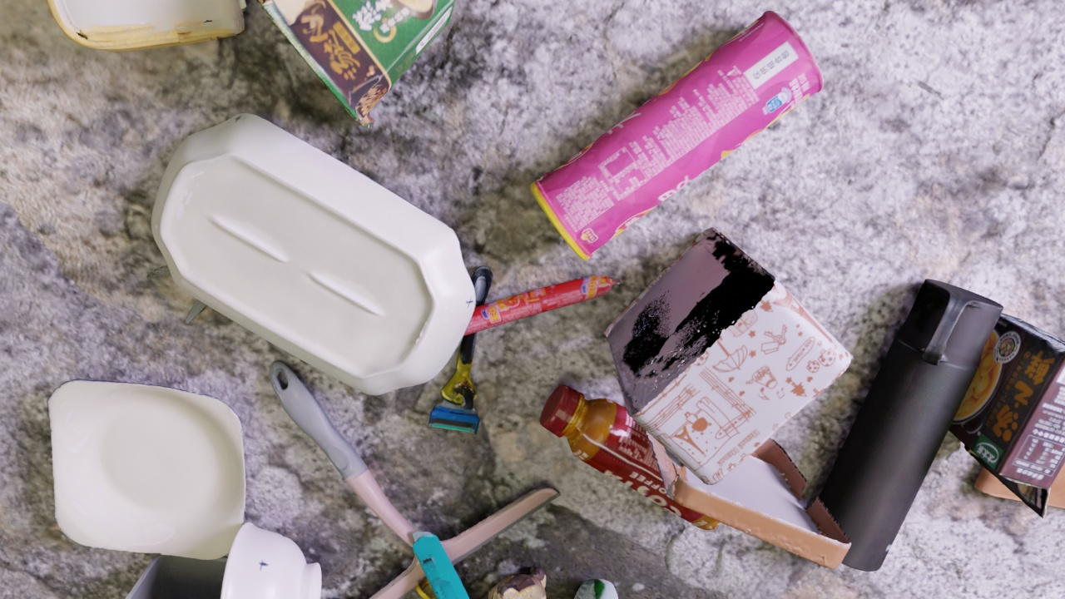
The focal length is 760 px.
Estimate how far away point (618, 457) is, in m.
0.617
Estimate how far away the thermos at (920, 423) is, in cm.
62.6
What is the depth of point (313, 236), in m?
0.565
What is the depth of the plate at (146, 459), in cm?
65.9
